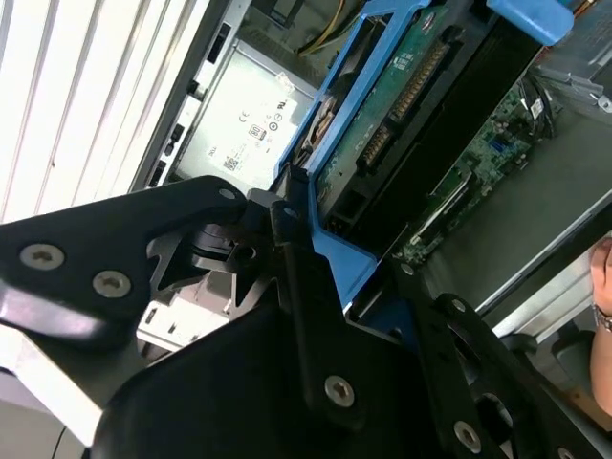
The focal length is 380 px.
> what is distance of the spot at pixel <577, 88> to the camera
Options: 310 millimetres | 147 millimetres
310 millimetres
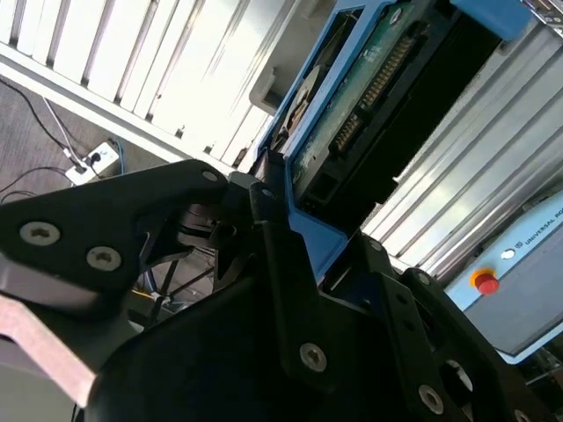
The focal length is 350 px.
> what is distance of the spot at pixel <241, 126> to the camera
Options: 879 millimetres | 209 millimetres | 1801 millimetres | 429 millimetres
429 millimetres
